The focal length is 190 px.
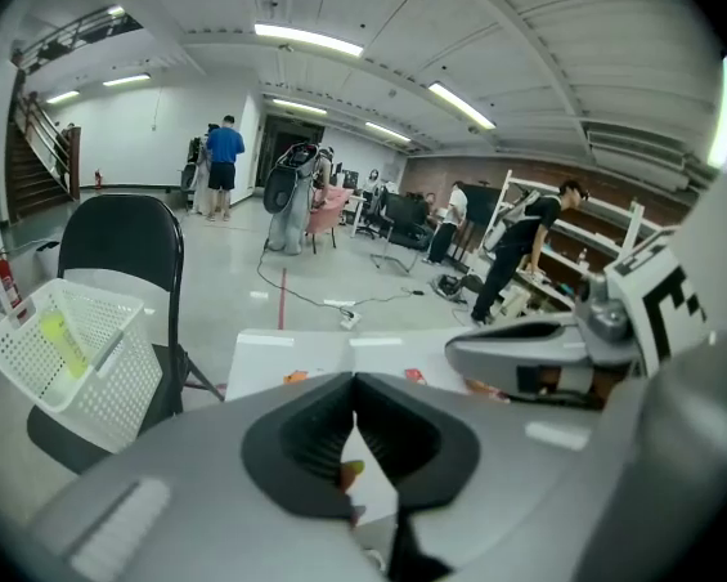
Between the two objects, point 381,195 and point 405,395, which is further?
point 381,195

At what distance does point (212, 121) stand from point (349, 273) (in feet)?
12.701

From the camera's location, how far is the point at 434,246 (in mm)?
3374

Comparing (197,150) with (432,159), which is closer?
(197,150)

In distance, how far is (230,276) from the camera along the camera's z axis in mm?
1417

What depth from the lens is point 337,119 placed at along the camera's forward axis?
3.766 meters

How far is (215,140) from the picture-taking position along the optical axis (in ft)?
5.975

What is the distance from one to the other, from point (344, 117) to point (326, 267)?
14.481 feet

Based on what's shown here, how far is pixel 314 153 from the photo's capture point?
5.080 feet

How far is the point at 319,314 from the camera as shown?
1360mm

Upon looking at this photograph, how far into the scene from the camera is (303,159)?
5.067ft

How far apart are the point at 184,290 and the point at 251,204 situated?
3.673m

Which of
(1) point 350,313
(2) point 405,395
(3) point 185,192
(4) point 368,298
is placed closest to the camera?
(2) point 405,395

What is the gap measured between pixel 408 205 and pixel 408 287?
3.953 ft

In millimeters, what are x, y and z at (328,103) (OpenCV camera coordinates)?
(-731, -4207, 3198)

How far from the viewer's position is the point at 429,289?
7.635 ft

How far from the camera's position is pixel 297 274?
174.7 cm

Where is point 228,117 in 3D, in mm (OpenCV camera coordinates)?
(-1932, -2483, 1789)

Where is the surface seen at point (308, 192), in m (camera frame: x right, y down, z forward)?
(-0.544, -0.976, 1.729)

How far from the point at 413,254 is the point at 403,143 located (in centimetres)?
347.6

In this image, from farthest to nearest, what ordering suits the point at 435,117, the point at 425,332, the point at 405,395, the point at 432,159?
the point at 432,159 → the point at 435,117 → the point at 425,332 → the point at 405,395

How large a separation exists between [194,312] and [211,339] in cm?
28.1

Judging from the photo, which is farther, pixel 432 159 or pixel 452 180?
pixel 432 159
